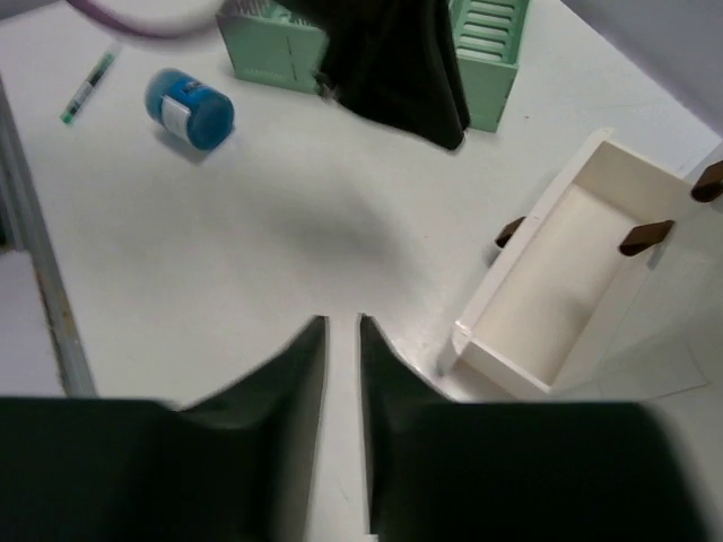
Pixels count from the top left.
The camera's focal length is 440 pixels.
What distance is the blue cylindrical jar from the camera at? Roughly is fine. About 45 cm
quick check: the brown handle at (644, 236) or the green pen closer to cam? The brown handle
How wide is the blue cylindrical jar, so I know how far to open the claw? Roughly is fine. About 6 cm
